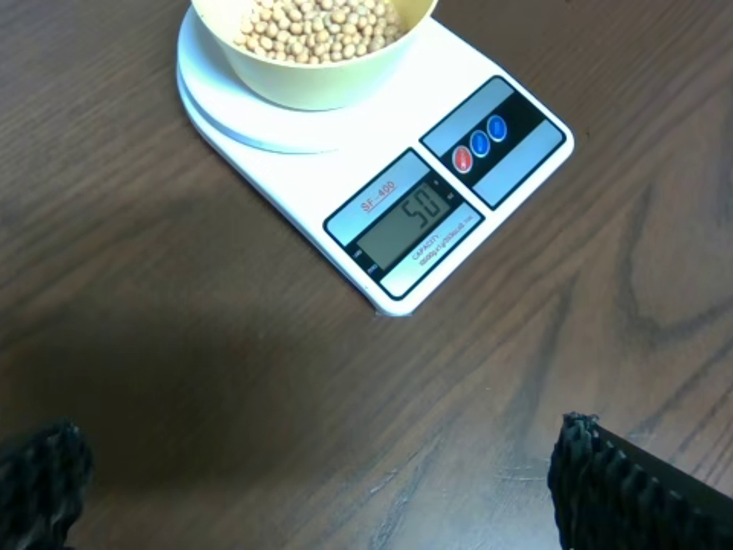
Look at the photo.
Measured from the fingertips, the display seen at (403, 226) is 171 mm away.
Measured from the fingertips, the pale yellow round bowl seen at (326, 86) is 175 mm away.
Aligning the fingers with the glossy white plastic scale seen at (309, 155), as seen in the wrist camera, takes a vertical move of 15 mm up.
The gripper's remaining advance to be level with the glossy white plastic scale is 191 mm.
